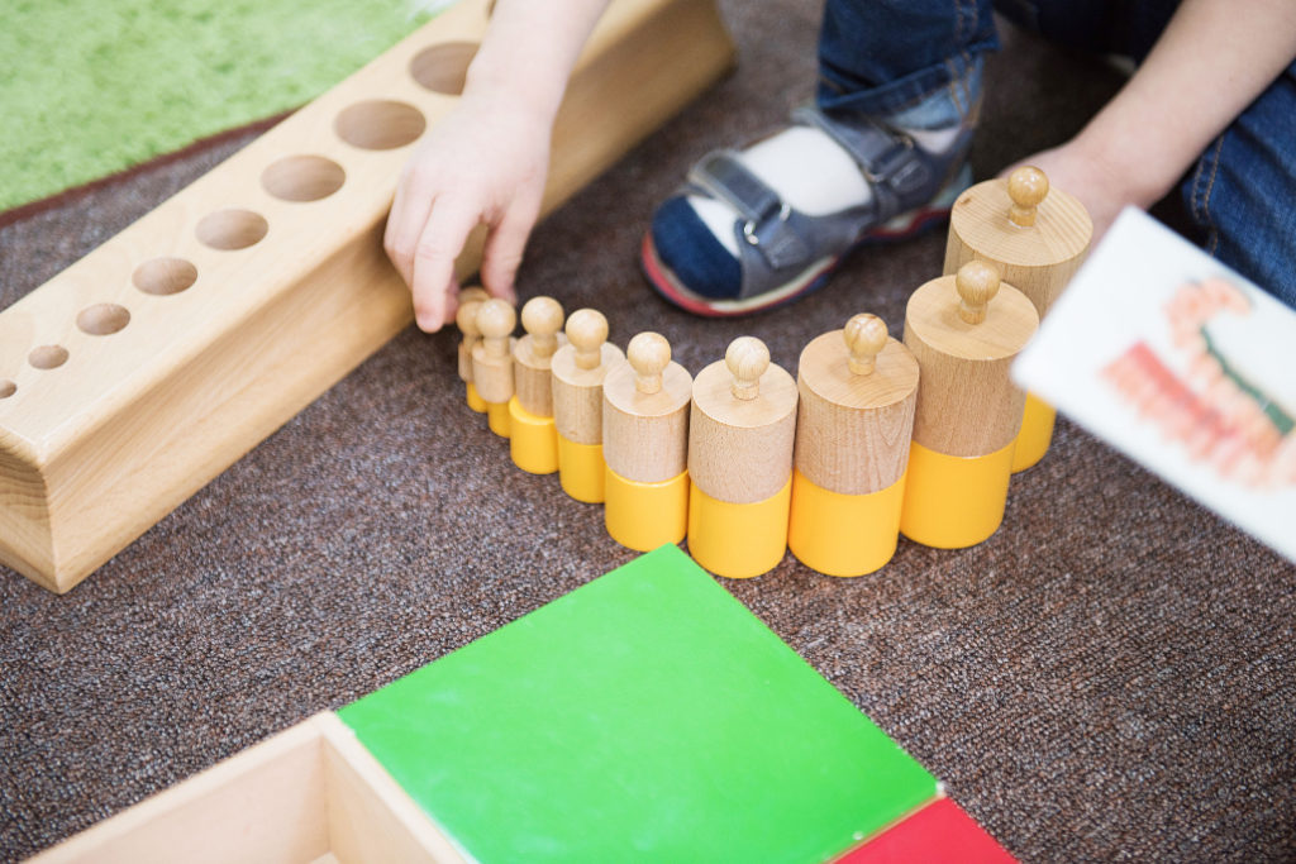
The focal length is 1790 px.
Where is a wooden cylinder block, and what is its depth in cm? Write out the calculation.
Location: (967, 361)
Edges: (965, 456), (972, 262)
Apparent span = sqrt((972 - 965)**2 + (456 - 262)**2) = 194 px
Actual span ~ 7.6 cm
Distance from the camera = focal length * actual span / apparent span = 1790 * 7.6 / 194 = 70.1 cm
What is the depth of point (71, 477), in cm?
72.5
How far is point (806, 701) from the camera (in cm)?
63.5
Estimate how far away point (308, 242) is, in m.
0.771
